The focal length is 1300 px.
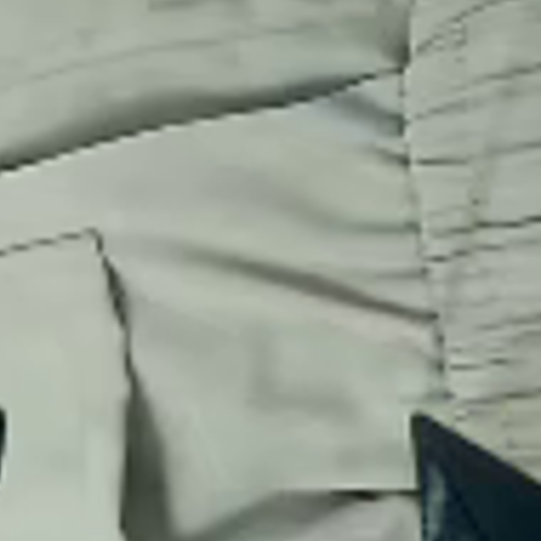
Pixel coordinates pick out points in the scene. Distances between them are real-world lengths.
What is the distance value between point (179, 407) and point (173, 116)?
0.078 m

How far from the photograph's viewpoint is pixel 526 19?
0.982 feet

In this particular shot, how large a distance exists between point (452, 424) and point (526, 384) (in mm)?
23

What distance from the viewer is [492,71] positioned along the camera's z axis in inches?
12.04

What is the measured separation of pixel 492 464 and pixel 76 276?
0.713 feet

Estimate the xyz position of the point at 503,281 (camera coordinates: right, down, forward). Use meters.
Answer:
(0.054, 0.003, 0.310)

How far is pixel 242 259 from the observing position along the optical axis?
1.120 ft

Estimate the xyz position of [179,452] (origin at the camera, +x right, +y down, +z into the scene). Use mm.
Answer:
(-25, 49, 351)

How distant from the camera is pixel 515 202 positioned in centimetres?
30.6

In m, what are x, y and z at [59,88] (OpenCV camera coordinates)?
(-0.058, -0.050, 0.356)

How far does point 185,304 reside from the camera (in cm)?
34.7

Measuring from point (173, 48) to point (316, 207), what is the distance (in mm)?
58

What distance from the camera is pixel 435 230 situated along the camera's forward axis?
1.043 ft

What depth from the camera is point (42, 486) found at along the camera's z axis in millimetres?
358

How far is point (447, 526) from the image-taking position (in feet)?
0.496

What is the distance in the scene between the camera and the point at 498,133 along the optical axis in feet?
1.006

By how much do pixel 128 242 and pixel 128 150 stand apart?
0.080ft
